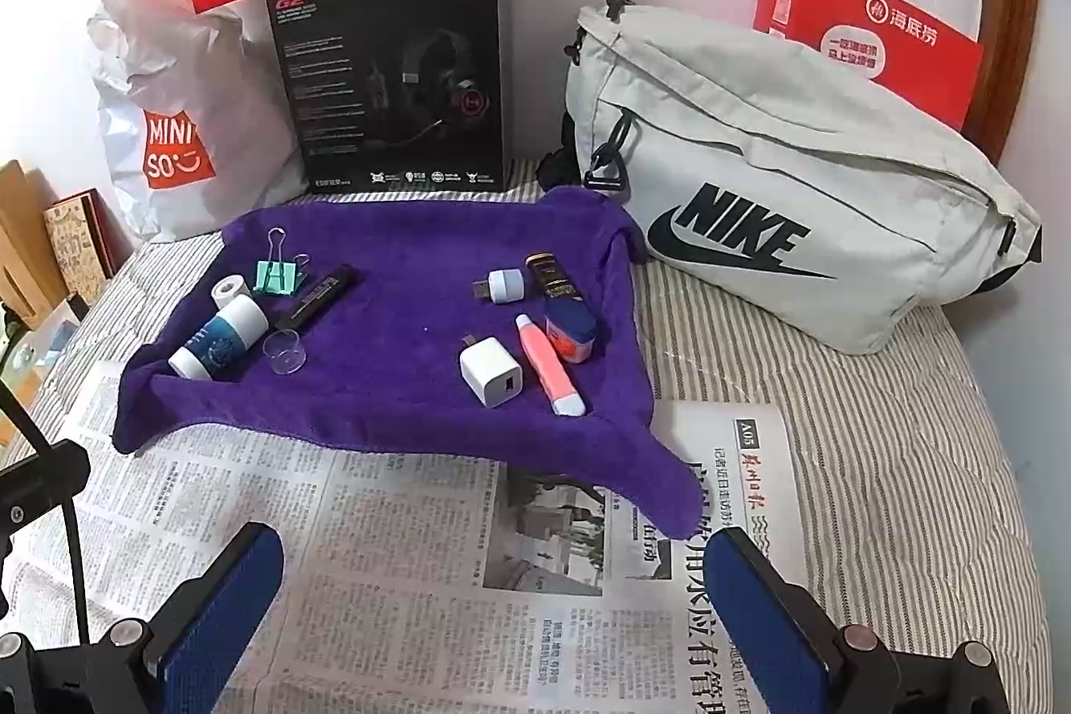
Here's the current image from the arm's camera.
[request] In a photo editor, should I drag the white charger right or left to bring it horizontally closer to the green binder clip?
[reply] left
[request] Is the white-and-blue bottle near (218, 336) lost if only the right half of the frame is kept?
[reply] yes
[request] If the image were rotated 90 degrees counterclockwise, would the green binder clip be below or above the white charger?
[reply] below
